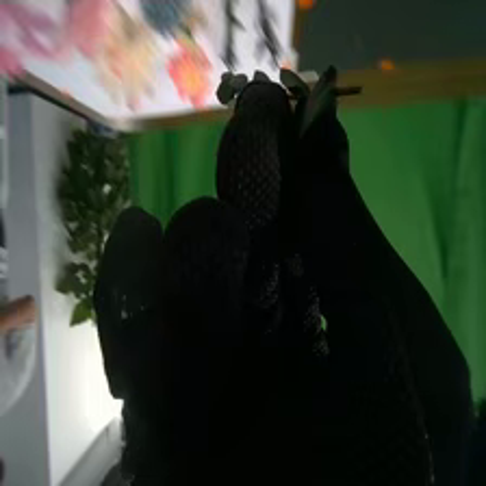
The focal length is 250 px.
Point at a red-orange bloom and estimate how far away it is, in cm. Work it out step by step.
Location: (189, 74)
Edge pixels: (170, 73), (211, 73)
Size in the image = 211 - 170 = 41 px
Actual size ≈ 4.9 cm
Depth = focal length * actual size / size in the image = 250 * 4.9 / 41 = 29.9 cm
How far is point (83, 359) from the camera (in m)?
2.997
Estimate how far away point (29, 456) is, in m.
2.590
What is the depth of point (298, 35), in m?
0.252
